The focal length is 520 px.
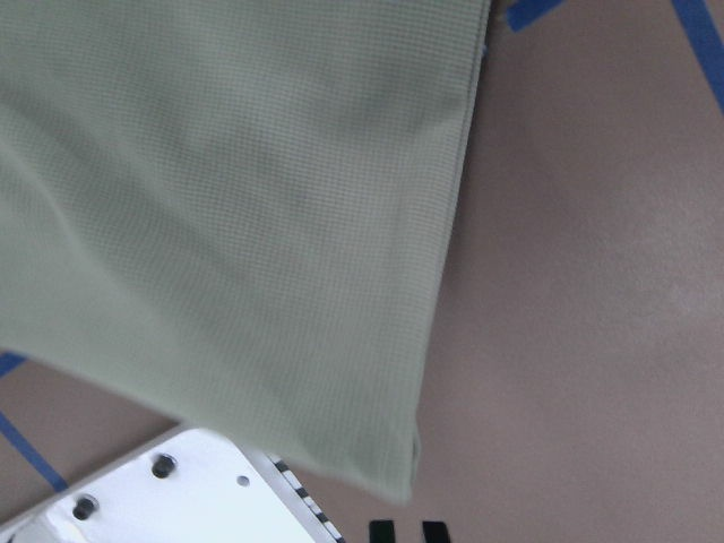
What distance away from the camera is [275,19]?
0.622 feet

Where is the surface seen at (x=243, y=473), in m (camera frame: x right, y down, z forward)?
(-0.065, 0.110, 0.282)

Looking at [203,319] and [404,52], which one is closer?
[404,52]

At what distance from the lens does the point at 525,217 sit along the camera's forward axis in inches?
8.82

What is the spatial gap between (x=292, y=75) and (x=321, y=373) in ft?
0.41

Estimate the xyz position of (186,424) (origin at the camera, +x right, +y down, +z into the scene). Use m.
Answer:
(-0.094, 0.082, 0.277)

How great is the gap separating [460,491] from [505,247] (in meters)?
0.13

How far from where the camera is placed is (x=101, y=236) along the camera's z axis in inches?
8.31

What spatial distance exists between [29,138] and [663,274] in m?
0.27

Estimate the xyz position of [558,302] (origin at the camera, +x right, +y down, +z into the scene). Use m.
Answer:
(0.087, 0.015, 0.233)

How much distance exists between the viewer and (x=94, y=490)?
0.987 ft

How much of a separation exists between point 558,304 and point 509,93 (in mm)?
94

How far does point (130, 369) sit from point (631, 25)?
10.06 inches

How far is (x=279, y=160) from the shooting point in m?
0.21

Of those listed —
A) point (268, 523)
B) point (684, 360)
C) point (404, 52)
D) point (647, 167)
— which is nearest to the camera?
point (404, 52)

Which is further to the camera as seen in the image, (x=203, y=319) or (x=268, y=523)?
(x=268, y=523)

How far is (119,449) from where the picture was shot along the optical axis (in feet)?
0.95

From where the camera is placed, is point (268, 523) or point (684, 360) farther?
point (268, 523)

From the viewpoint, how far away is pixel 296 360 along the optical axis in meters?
0.23

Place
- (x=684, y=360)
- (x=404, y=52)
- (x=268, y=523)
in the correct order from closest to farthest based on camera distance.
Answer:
(x=404, y=52)
(x=684, y=360)
(x=268, y=523)

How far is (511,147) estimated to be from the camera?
21.7 cm

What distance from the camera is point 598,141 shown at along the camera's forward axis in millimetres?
213

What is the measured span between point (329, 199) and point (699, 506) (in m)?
0.24
